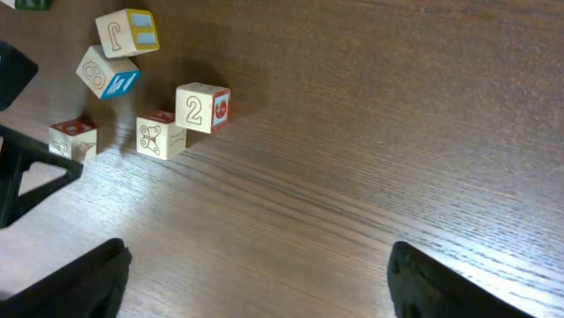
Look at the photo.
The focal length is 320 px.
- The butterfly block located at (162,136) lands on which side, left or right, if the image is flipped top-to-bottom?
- left
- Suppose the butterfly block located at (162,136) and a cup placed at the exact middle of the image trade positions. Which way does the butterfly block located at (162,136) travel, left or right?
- right
